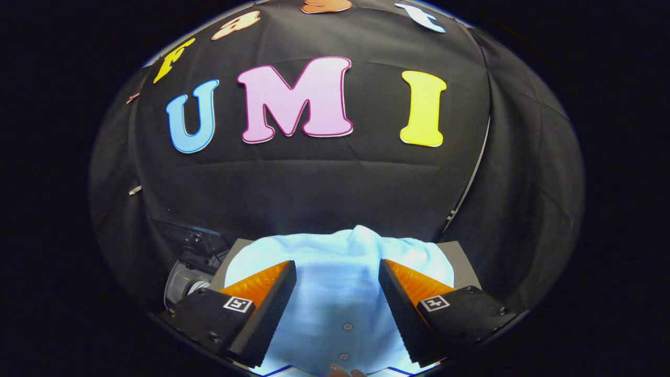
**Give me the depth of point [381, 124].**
47.6 centimetres

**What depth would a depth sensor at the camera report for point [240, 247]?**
23.7 centimetres

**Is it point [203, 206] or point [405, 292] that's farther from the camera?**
point [203, 206]

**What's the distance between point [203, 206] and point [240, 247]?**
59.6 centimetres

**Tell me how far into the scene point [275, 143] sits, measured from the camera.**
49.3 centimetres

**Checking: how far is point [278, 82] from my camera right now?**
38.4 centimetres

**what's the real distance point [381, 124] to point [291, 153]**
30.0 centimetres

